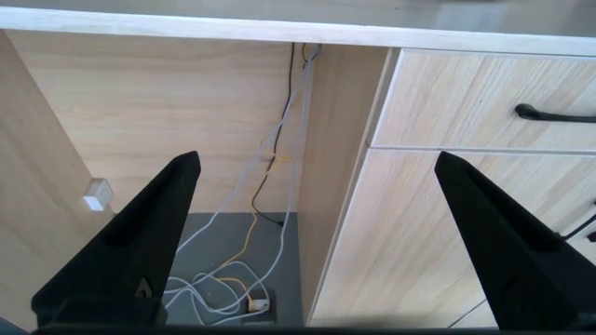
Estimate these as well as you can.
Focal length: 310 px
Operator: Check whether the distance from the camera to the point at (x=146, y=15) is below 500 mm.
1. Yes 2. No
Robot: 1
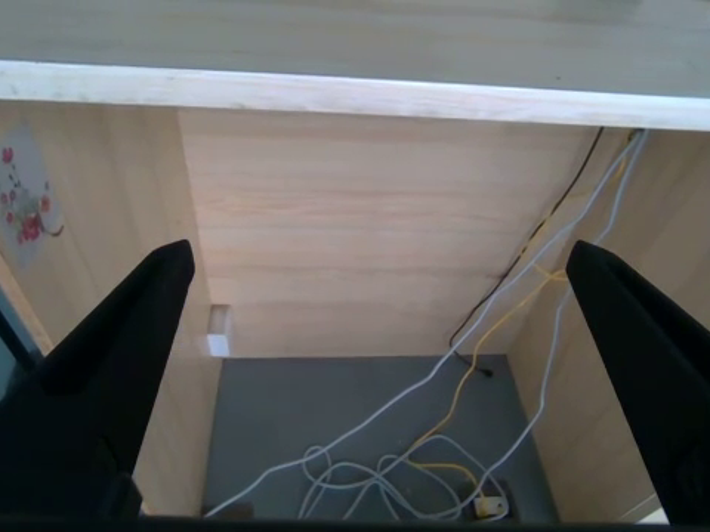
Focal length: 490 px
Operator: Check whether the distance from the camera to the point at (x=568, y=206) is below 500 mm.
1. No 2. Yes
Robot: 1
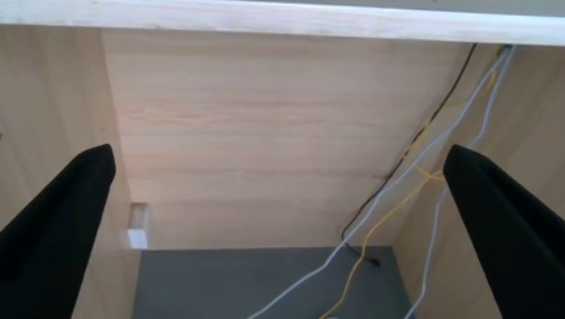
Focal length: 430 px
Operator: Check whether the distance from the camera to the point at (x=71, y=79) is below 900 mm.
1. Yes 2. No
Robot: 1
